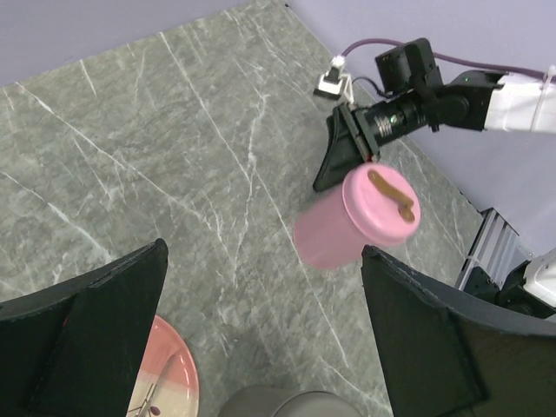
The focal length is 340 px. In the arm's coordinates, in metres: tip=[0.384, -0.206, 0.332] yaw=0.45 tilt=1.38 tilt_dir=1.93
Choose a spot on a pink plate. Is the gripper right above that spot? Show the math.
Pink plate: pixel (167, 384)
Spot straight below the gripper: (168, 334)
Offset right in the picture ≈ 0.007 m
Offset up in the picture ≈ -0.054 m
Picture right, in the arm's axes = (cos(yaw), sin(yaw)) = (cos(0.45), sin(0.45)) = (0.900, 0.435)
Picture up, in the arm's axes = (-sin(yaw), cos(yaw)) = (-0.435, 0.900)
Move = offset right × picture right + offset up × picture up = 0.007 × (0.900, 0.435) + (-0.054) × (-0.435, 0.900) = (0.030, -0.046) m
Goal = tip + move = (0.384, -0.206) + (0.030, -0.046) = (0.414, -0.252) m
Distance to move = √(0.030² + (-0.046)²) = 0.055 m
Lined up (within 0.02 m)? 0.055 ≥ 0.02, so no
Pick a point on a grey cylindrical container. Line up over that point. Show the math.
Grey cylindrical container: pixel (252, 401)
Spot straight below the gripper: (168, 334)
Offset right in the picture ≈ 0.086 m
Offset up in the picture ≈ -0.068 m
Picture right, in the arm's axes = (cos(yaw), sin(yaw)) = (cos(0.45), sin(0.45)) = (0.900, 0.435)
Picture up, in the arm's axes = (-sin(yaw), cos(yaw)) = (-0.435, 0.900)
Move = offset right × picture right + offset up × picture up = 0.086 × (0.900, 0.435) + (-0.068) × (-0.435, 0.900) = (0.107, -0.024) m
Goal = tip + move = (0.384, -0.206) + (0.107, -0.024) = (0.491, -0.230) m
Distance to move = √(0.107² + (-0.024)²) = 0.110 m
Lined up before moving (within 0.02 m)? 0.110 ≥ 0.02, so no
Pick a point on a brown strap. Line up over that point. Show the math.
Brown strap: pixel (404, 201)
Spot straight below the gripper: (168, 334)
Offset right in the picture ≈ 0.239 m
Offset up in the picture ≈ 0.152 m
Picture right, in the arm's axes = (cos(yaw), sin(yaw)) = (cos(0.45), sin(0.45)) = (0.900, 0.435)
Picture up, in the arm's axes = (-sin(yaw), cos(yaw)) = (-0.435, 0.900)
Move = offset right × picture right + offset up × picture up = 0.239 × (0.900, 0.435) + 0.152 × (-0.435, 0.900) = (0.149, 0.241) m
Goal = tip + move = (0.384, -0.206) + (0.149, 0.241) = (0.533, 0.035) m
Distance to move = √(0.149² + 0.241²) = 0.283 m
Lined up before moving (within 0.02 m)? 0.283 ≥ 0.02, so no
